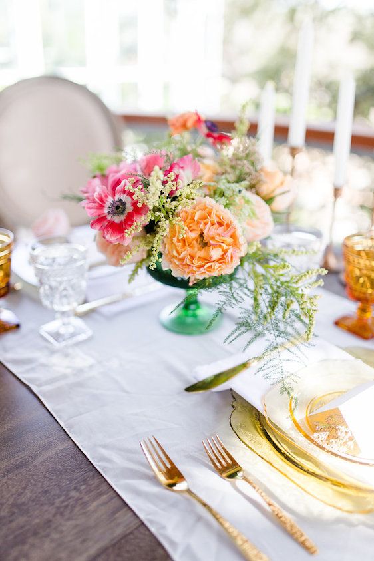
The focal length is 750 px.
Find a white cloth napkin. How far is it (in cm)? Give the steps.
Pixel: (260, 383)
Opposite edges: (196, 379), (347, 353)
Span in pixels = sqrt((347 - 196)^2 + (379 - 353)^2) = 153 px
Physical span: about 19.0 cm
Depth = focal length * physical span / span in pixels = 750 * 19.0 / 153 = 93.1 cm
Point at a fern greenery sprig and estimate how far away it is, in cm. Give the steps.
Pixel: (270, 309)
Opposite edges: (257, 242), (289, 394)
Span in pixels = sqrt((289 - 257)^2 + (394 - 242)^2) = 155 px
Physical span: about 19.1 cm
Depth = focal length * physical span / span in pixels = 750 * 19.1 / 155 = 92.4 cm
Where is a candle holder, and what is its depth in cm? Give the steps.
Pixel: (329, 251)
Opposite edges: (331, 272), (335, 187)
Span in pixels = sqrt((335 - 331)^2 + (272 - 187)^2) = 85 px
Physical span: about 14.3 cm
Depth = focal length * physical span / span in pixels = 750 * 14.3 / 85 = 126.2 cm
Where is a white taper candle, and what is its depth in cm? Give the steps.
Pixel: (301, 86)
Opposite edges: (295, 147), (308, 19)
Span in pixels = sqrt((308 - 295)^2 + (147 - 19)^2) = 129 px
Physical span: about 20.0 cm
Depth = focal length * physical span / span in pixels = 750 * 20.0 / 129 = 116.3 cm
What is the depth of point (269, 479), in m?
0.792
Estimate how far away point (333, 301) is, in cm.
114.4
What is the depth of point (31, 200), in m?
1.547
